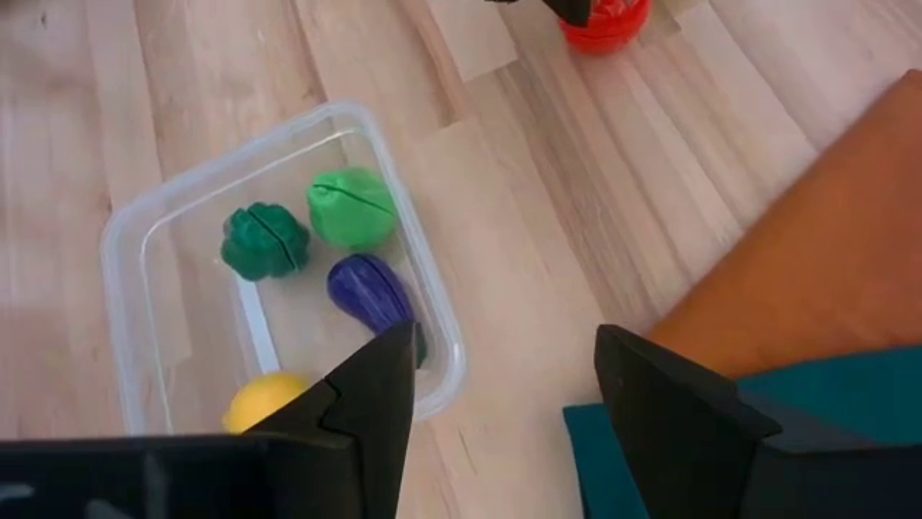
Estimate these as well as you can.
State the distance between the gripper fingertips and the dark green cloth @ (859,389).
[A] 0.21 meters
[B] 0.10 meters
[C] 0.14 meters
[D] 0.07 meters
[A]
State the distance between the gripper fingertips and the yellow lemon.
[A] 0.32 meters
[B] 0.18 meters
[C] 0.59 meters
[B]
